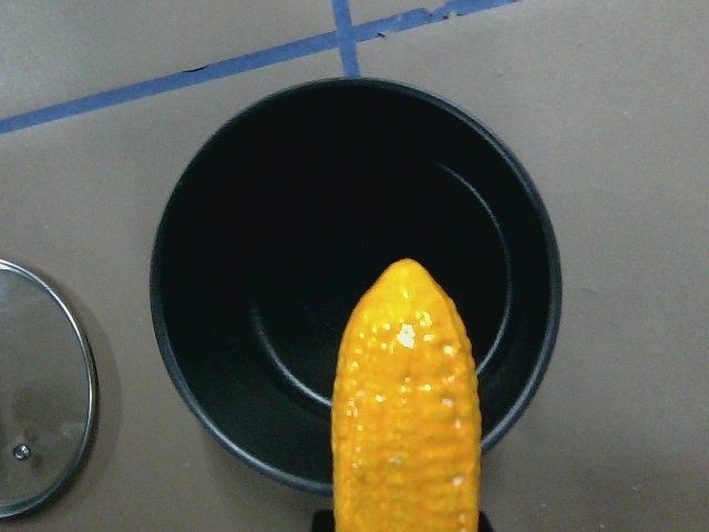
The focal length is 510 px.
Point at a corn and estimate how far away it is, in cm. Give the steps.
Pixel: (409, 409)
Endpoints: (332, 395), (478, 395)
Size in pixels = 478 − 332 = 146 px
Physical size ≈ 4.0 cm
Distance from the camera = focal length × physical size / size in pixels = 510 × 4.0 / 146 = 14.0 cm
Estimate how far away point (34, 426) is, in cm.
34.2
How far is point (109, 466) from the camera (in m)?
0.330
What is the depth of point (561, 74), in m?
0.275
